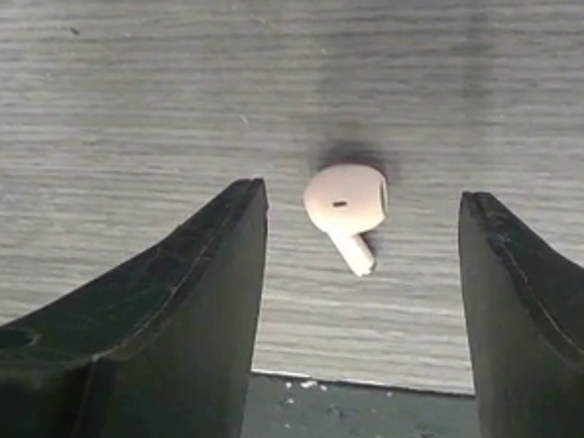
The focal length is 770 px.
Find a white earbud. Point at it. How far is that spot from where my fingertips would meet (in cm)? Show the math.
Where the fingertips would meet: pixel (360, 214), depth ≈ 14.9 cm
White earbud: pixel (343, 199), depth ≈ 16.4 cm
Ahead = object depth − fingertip depth = 16.4 − 14.9 = 1.5 cm
Right of the fingertips ≈ -0.4 cm
Down from the fingertips ≈ -0.1 cm
Distance = √(ahead² + right² + down²) = √(1.5² + (-0.4)² + (-0.1)²) = 1.6 cm
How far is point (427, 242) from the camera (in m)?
0.179
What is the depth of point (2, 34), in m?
0.173
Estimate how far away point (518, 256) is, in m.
0.107
